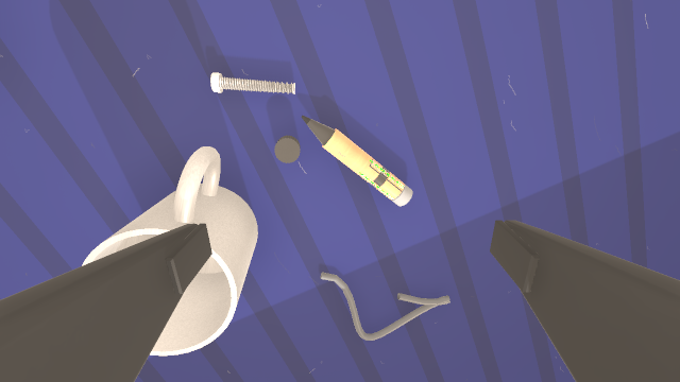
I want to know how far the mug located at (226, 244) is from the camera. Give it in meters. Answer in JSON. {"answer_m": 0.164}
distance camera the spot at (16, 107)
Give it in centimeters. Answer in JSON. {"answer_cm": 19.1}
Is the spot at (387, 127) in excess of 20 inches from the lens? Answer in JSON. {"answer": false}
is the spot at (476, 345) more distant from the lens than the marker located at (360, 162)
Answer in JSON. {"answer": true}
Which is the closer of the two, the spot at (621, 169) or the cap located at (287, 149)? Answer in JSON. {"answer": "cap located at (287, 149)"}
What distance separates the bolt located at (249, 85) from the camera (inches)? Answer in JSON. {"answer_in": 7.7}
